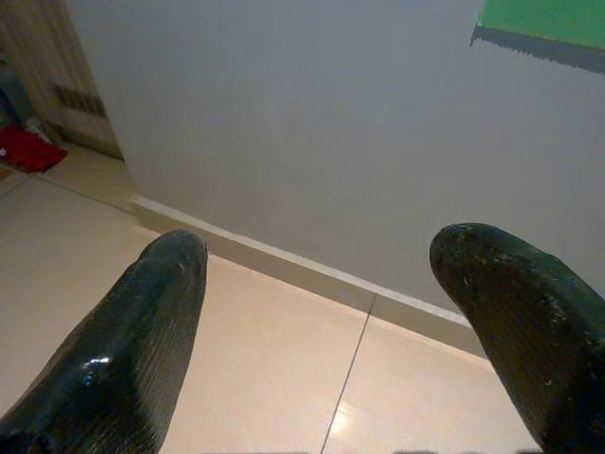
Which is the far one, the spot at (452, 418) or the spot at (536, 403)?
The spot at (452, 418) is further.
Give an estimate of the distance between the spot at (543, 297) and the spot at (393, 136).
Roughly 507 mm.
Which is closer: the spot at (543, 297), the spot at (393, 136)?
I'd say the spot at (543, 297).
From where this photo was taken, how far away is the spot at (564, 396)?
Approximately 62 mm.
